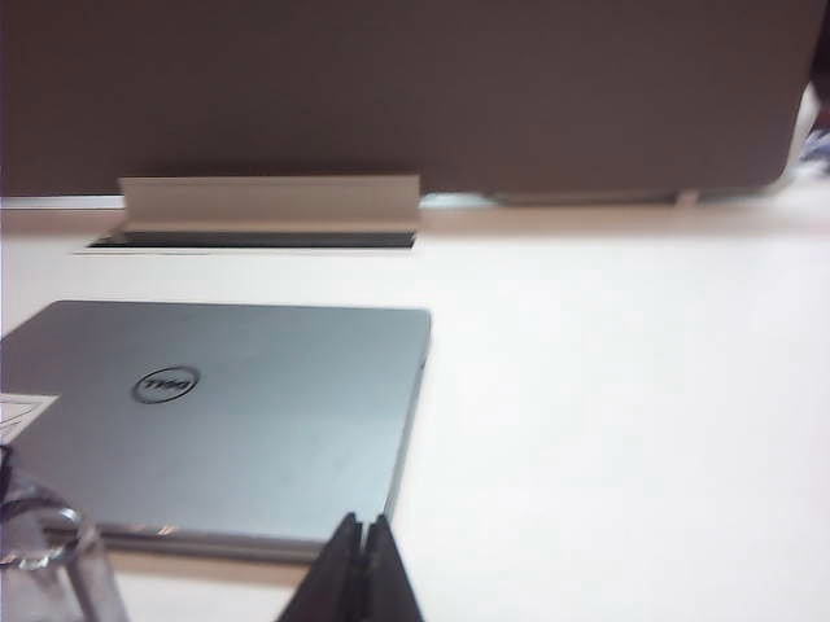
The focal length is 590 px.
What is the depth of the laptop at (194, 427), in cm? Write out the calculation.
Actual size ≈ 22.6 cm
Endpoints: (33, 423), (409, 433)
Size in the image = sqrt((409 - 33)^2 + (433 - 423)^2) = 376 px
Depth = focal length * actual size / size in the image = 590 * 22.6 / 376 = 35.5 cm
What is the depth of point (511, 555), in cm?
28.1
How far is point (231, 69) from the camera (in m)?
0.672
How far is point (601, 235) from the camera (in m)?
0.640
